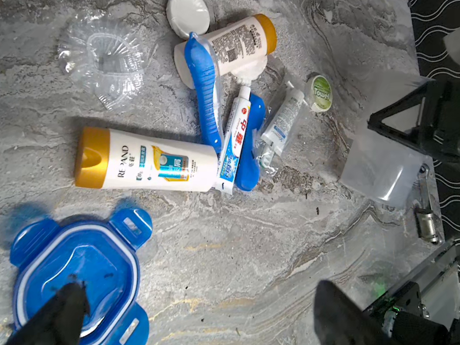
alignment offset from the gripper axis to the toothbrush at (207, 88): Right 0.007 meters, up 0.002 meters.
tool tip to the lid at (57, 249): 0.153 meters.
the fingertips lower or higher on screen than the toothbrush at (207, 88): Lower.
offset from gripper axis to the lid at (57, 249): Left 0.100 meters, down 0.074 meters.
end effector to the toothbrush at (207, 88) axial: 0.190 meters.
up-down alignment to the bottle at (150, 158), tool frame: Down 0.036 meters.
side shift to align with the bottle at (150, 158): Left 0.040 meters.
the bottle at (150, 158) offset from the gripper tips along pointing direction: 0.140 meters.
